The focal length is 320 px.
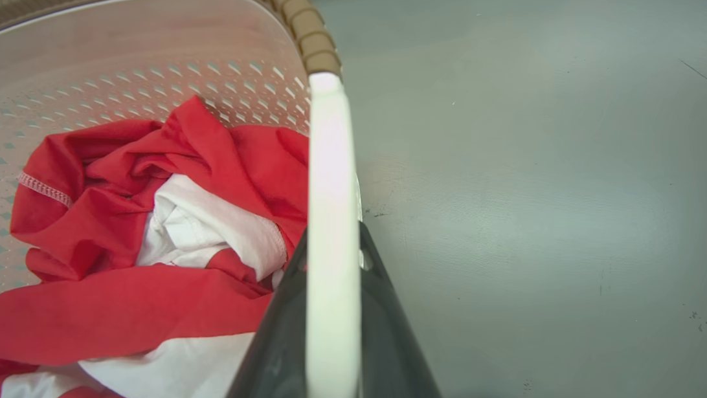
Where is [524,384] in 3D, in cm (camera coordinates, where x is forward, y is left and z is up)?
(26.9, -15.1, -16.4)

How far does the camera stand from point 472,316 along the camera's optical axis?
0.290 meters

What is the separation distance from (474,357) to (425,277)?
8.3cm

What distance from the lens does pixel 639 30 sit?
36.7cm

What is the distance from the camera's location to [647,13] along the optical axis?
14.63 inches

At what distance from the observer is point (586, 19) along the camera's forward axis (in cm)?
36.7

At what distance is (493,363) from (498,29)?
1.104 feet

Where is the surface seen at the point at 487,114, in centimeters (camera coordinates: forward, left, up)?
(32.0, -13.1, 8.2)

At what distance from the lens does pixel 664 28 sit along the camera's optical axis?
0.364 meters

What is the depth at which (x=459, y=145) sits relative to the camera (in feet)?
1.015

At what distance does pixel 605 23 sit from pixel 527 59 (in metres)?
0.125

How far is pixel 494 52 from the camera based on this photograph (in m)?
0.340

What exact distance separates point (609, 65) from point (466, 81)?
0.546 ft

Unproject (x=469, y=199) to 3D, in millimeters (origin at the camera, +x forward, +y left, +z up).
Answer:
(301, -109, 0)

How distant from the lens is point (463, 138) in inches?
12.27

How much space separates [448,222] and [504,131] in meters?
0.107

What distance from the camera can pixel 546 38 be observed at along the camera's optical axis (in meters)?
0.351

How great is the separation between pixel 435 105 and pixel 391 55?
6.9 cm
